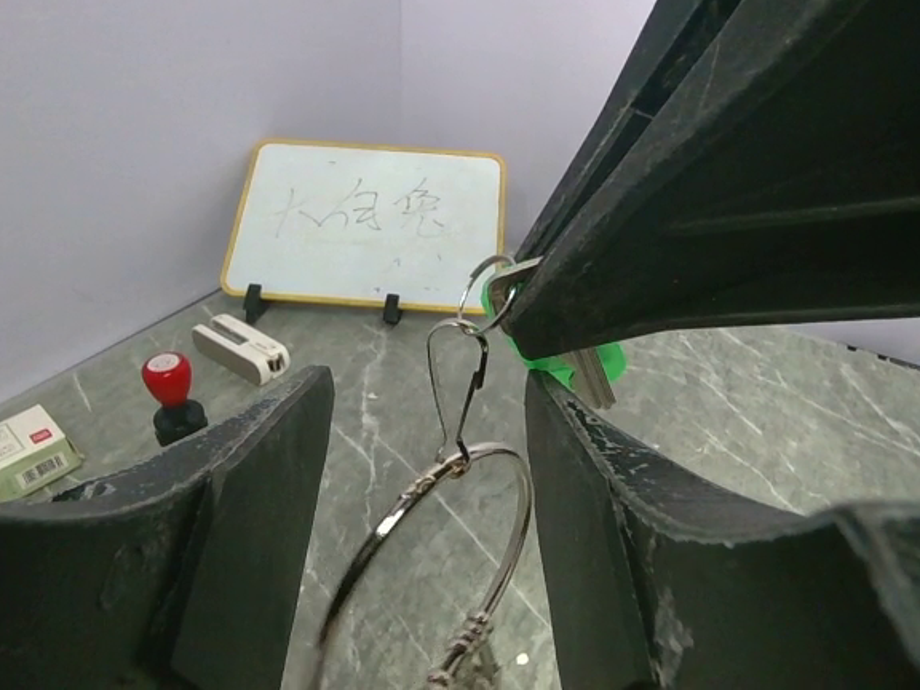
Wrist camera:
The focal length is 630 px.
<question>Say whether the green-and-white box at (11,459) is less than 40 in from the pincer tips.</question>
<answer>Yes</answer>
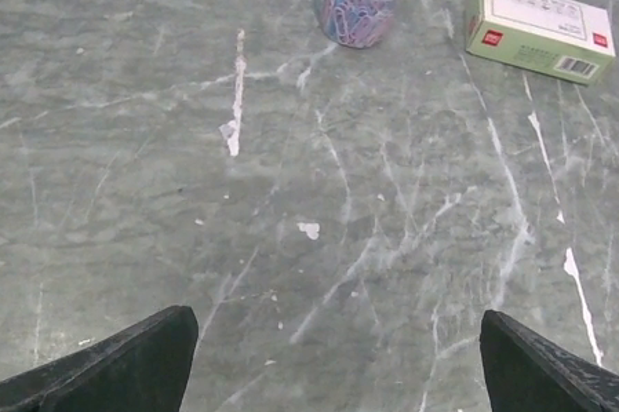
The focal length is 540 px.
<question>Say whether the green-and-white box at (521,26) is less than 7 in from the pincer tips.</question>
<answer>No</answer>
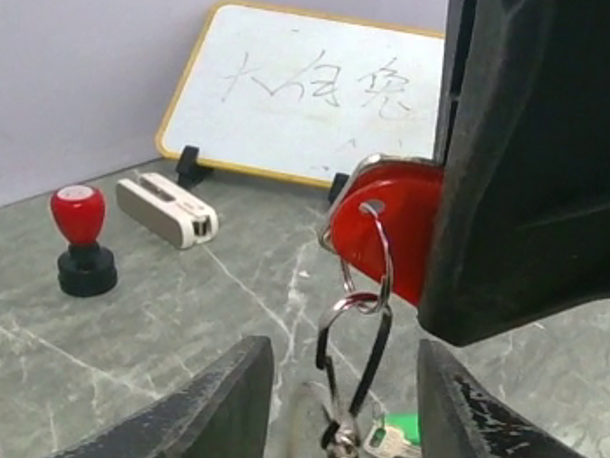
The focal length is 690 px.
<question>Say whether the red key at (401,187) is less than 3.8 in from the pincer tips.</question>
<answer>Yes</answer>
